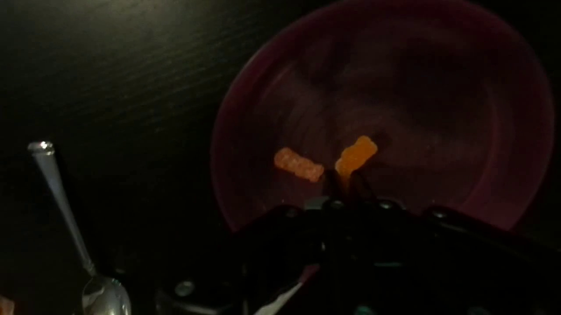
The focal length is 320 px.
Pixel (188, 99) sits 18.4 cm from the camera.
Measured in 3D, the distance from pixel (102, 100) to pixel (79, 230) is 9.8 cm.
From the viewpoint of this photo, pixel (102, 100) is 18.4 cm away.
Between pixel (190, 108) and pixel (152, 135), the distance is 3.0 cm.
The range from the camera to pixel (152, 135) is 19.3 cm.
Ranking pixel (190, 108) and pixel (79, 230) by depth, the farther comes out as pixel (79, 230).
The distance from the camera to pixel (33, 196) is 21.1 cm.
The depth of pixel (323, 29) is 16.5 cm.
